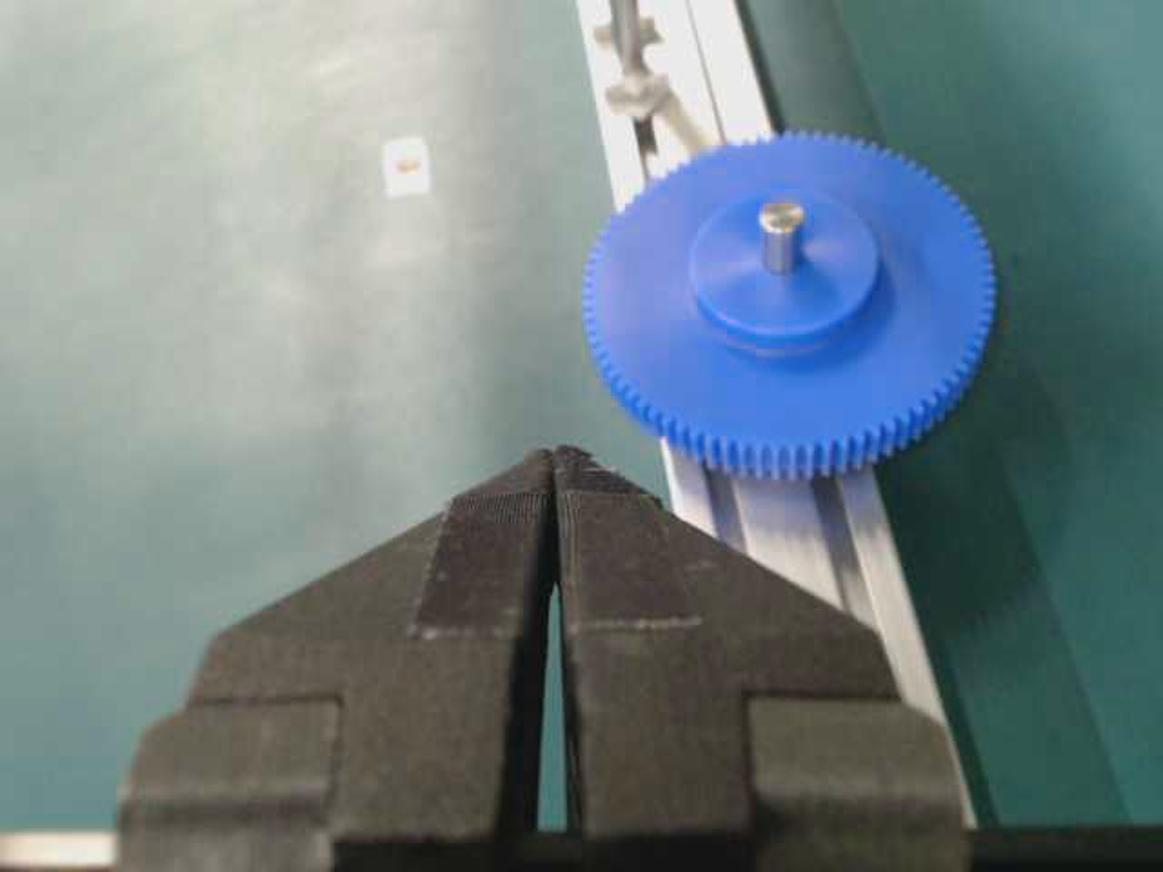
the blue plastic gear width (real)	11.7 centimeters.
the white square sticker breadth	1.8 centimeters.
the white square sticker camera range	46.8 centimeters.
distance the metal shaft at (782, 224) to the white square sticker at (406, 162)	19.9 centimeters.
